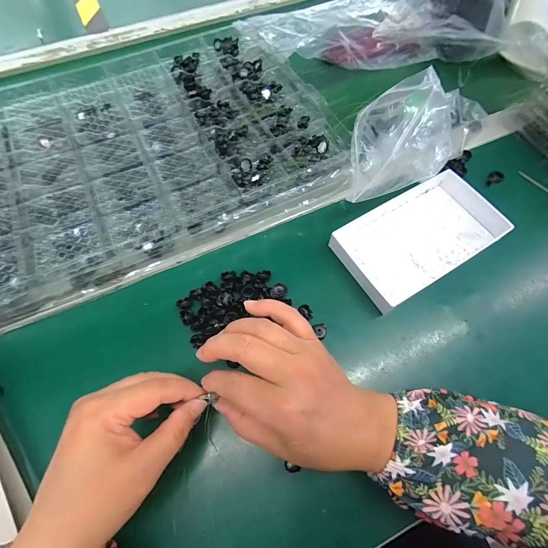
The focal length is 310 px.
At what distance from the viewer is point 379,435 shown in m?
0.208

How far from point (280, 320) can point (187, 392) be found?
8.4 centimetres

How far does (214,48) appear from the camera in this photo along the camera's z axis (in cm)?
44.7

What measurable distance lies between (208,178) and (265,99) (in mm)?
145

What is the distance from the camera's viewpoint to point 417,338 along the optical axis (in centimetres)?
30.7

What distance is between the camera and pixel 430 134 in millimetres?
300

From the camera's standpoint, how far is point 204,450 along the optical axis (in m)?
0.264

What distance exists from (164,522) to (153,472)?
0.095 metres

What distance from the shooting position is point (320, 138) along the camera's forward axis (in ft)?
1.137

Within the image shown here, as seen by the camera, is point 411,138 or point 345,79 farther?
point 345,79

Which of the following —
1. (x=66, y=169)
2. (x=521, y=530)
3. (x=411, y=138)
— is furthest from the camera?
(x=66, y=169)

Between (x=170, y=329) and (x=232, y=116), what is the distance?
275 millimetres

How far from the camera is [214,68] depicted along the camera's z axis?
1.477ft

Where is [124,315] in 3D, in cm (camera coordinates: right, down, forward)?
(-15.9, 4.4, 32.3)

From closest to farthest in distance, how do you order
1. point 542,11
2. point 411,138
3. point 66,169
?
point 411,138
point 66,169
point 542,11

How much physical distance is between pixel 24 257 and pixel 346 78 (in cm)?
53.6

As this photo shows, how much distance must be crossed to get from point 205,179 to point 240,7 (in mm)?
444

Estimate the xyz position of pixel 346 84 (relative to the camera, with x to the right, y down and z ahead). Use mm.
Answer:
(126, -329, 530)

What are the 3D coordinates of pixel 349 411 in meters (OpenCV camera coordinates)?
(0.050, 0.092, 0.205)

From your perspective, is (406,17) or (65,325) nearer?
(65,325)

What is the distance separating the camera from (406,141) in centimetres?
30.0

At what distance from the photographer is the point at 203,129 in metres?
0.387

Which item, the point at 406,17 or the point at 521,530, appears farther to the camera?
the point at 406,17
